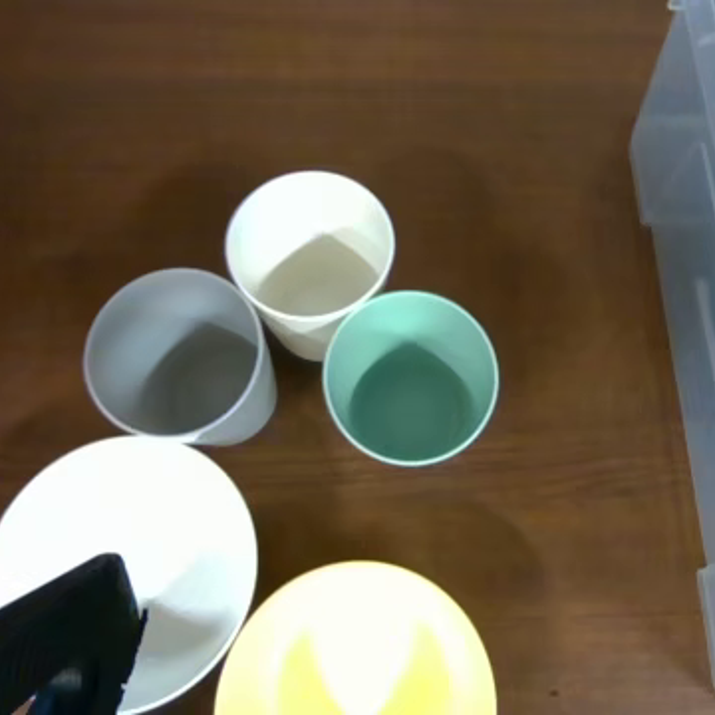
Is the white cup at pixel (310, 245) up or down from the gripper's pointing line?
For pointing at the white cup at pixel (310, 245), the required vertical shift in the gripper's frame is down.

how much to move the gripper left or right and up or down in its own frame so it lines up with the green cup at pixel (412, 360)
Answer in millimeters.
It's 20 mm to the left and 83 mm down in the gripper's frame.

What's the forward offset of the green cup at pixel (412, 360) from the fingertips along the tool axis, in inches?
About 9.6 in along the axis.

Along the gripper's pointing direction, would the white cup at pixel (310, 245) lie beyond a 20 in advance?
no

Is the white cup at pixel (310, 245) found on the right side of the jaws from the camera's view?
no

